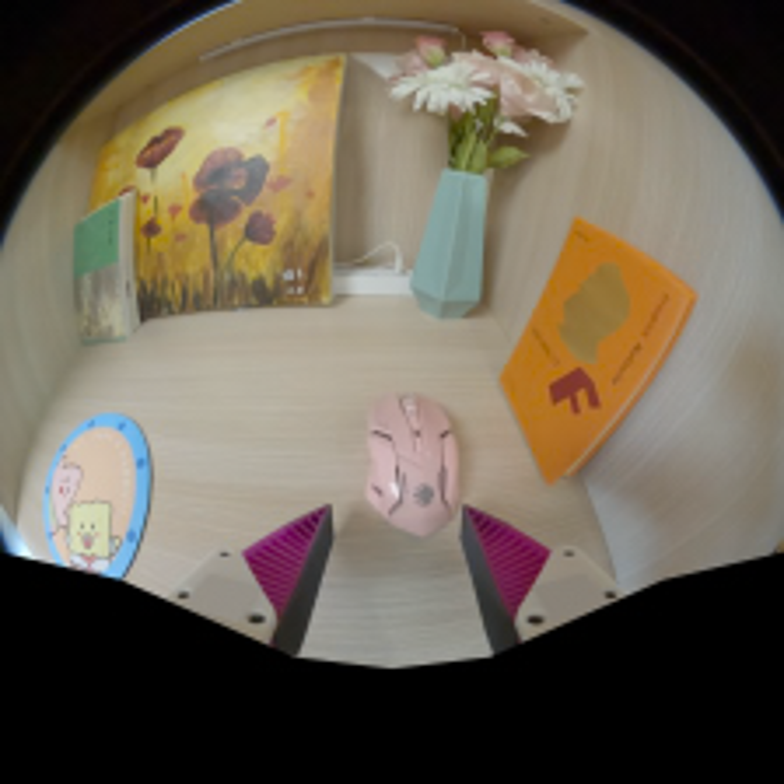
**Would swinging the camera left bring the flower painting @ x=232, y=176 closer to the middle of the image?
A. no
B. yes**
B

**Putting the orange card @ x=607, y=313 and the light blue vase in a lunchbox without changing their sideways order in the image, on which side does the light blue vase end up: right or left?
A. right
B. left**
B

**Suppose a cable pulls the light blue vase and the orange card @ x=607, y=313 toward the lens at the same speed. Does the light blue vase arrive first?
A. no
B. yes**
A

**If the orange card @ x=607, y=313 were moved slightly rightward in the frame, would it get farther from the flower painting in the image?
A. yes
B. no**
A

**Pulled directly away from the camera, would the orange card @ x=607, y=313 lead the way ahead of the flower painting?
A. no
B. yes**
A

